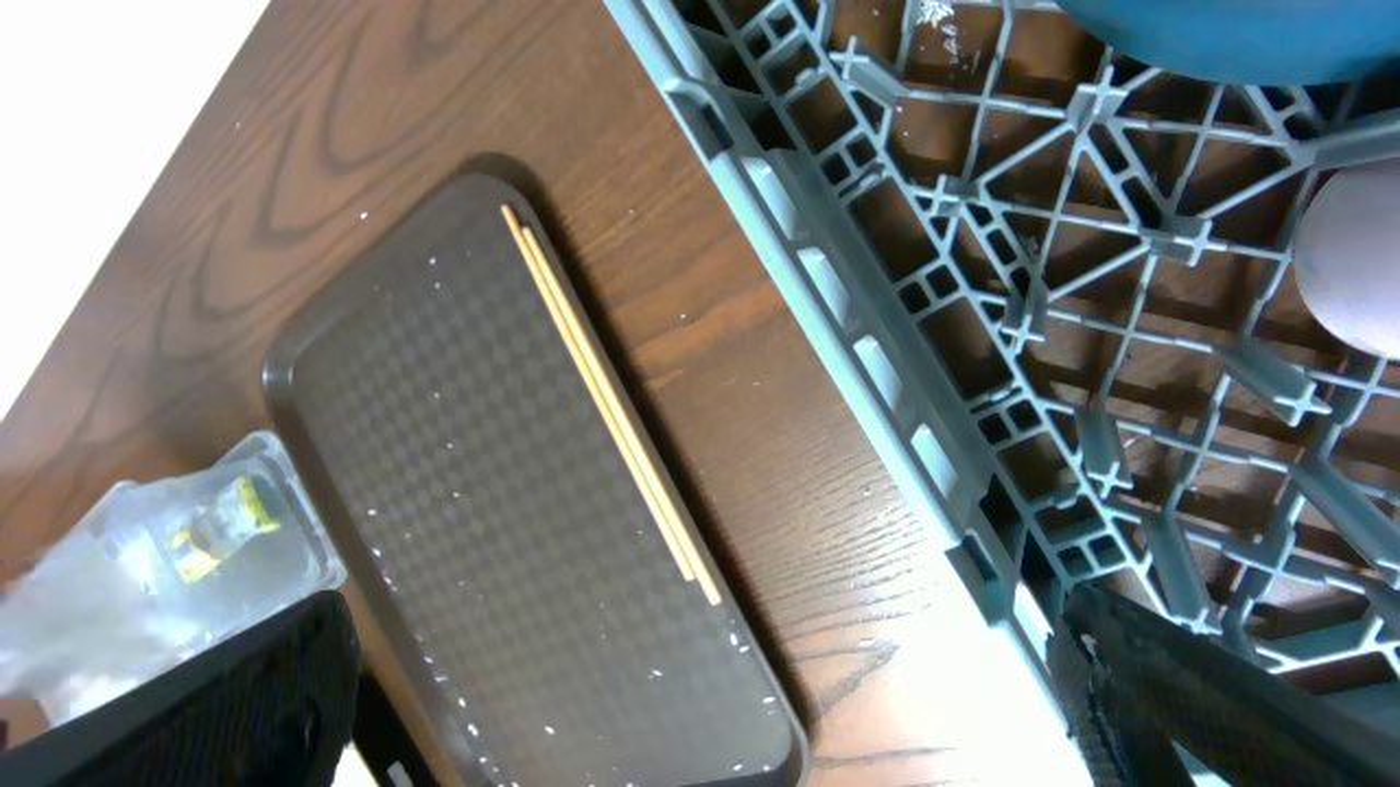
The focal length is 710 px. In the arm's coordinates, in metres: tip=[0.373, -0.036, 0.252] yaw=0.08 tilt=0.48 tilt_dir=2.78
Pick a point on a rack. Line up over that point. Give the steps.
Rack: at (1051, 329)
Where the gripper would land: (935, 358)
Error right in the image ≈ 0.043 m
Error up in the image ≈ 0.013 m
Image right, in the arm's axes = (cos(yaw), sin(yaw)) = (cos(0.08), sin(0.08)) = (0.997, 0.080)
Image up, in the arm's axes = (-sin(yaw), cos(yaw)) = (-0.080, 0.997)
Move = error right · image right + error up · image up = 0.043 · (0.997, 0.080) + 0.013 · (-0.080, 0.997) = (0.042, 0.016) m
New position = tip + move = (0.373, -0.036) + (0.042, 0.016) = (0.415, -0.020) m
Distance to move = √(0.042² + 0.016²) = 0.045 m
Already lined up (within 0.02 m)? 0.045 ≥ 0.02, so no
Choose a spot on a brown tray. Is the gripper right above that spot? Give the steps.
Brown tray: at (438, 482)
Where the gripper would land: (935, 358)
Error right in the image ≈ -0.321 m
Error up in the image ≈ -0.117 m
Image right, in the arm's axes = (cos(yaw), sin(yaw)) = (cos(0.08), sin(0.08)) = (0.997, 0.080)
Image up, in the arm's axes = (-sin(yaw), cos(yaw)) = (-0.080, 0.997)
Move = error right · image right + error up · image up = -0.321 · (0.997, 0.080) + (-0.117) · (-0.080, 0.997) = (-0.311, -0.142) m
New position = tip + move = (0.373, -0.036) + (-0.311, -0.142) = (0.062, -0.178) m
Distance to move = √((-0.311)² + (-0.142)²) = 0.342 m
Lined up (within 0.02 m)? 0.342 ≥ 0.02, so no
